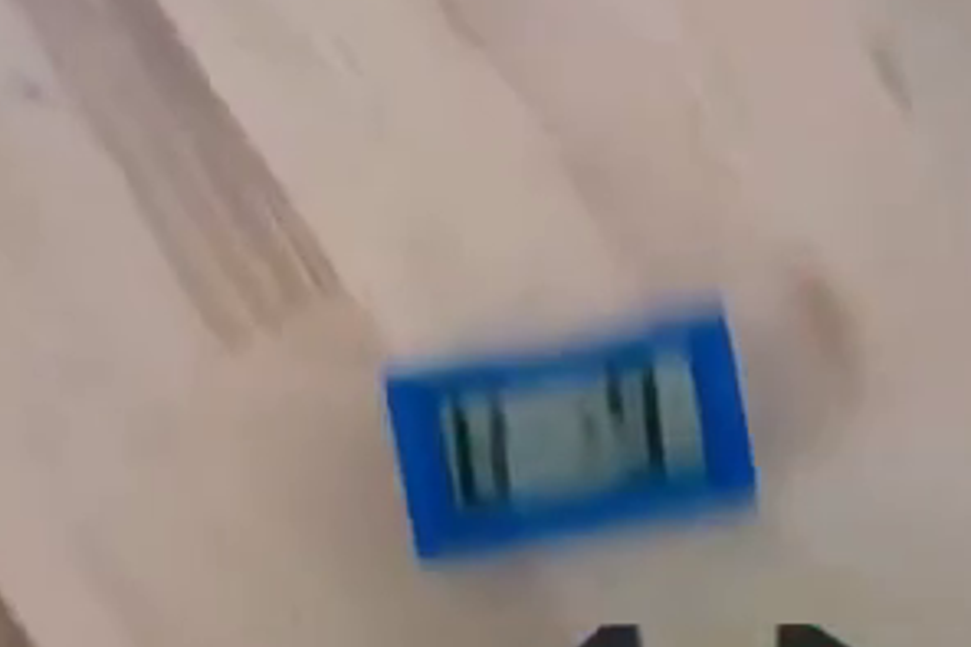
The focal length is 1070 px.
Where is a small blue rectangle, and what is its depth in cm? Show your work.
Location: (578, 435)
Opposite edges: (401, 465), (743, 404)
Size in pixels = √((743 − 401)² + (465 − 404)²) = 347 px
Real size ≈ 6.2 cm
Distance = focal length × real size ÷ size in pixels = 1070 × 6.2 ÷ 347 = 19.1 cm
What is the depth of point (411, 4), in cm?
19.9
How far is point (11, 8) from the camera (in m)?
0.203
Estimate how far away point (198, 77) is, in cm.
20.2
